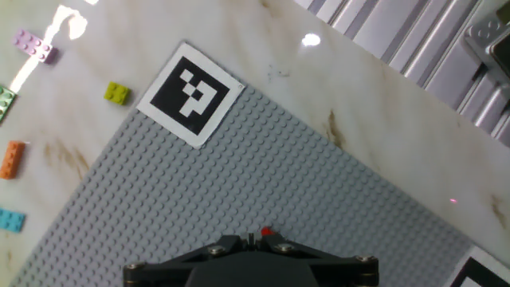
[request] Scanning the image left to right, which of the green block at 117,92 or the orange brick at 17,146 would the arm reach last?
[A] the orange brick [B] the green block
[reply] [B]
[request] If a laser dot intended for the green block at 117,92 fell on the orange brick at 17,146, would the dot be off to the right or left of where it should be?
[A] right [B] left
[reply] [B]
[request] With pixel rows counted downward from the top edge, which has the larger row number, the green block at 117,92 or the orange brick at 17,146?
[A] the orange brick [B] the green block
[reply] [A]
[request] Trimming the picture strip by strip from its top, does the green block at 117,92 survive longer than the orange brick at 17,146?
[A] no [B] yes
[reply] [A]
